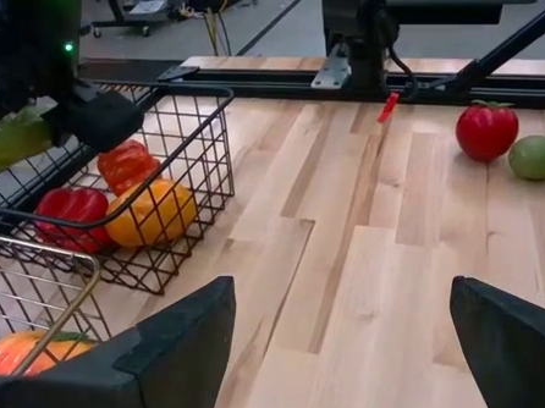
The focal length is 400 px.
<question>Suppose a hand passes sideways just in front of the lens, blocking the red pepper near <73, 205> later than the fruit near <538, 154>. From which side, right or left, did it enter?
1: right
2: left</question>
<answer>1</answer>
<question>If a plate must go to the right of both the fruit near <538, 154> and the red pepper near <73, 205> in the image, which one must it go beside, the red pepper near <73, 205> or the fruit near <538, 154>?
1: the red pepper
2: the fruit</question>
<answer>2</answer>
